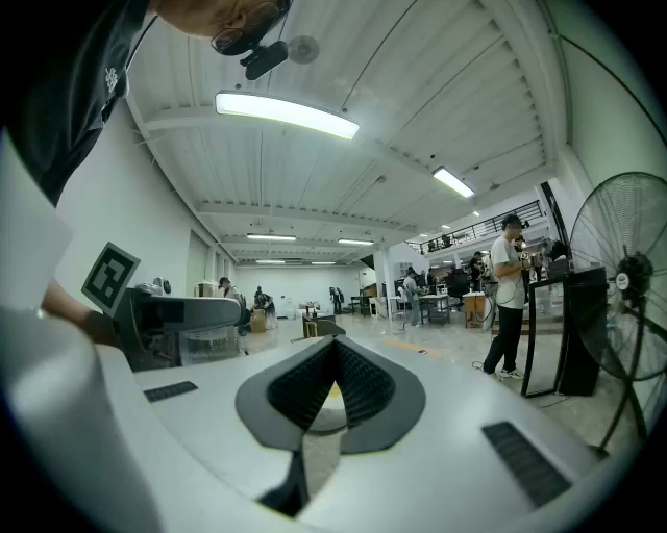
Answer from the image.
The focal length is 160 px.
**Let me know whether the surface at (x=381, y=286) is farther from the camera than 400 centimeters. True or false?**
true

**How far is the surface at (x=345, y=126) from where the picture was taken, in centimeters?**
~116.9 centimeters

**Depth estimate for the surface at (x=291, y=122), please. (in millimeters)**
~1091 millimeters

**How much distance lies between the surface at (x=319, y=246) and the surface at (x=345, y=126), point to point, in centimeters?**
~425.4 centimeters

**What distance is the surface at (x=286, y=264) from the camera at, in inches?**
~228.3 inches

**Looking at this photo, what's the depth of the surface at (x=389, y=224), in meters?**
~4.252 meters

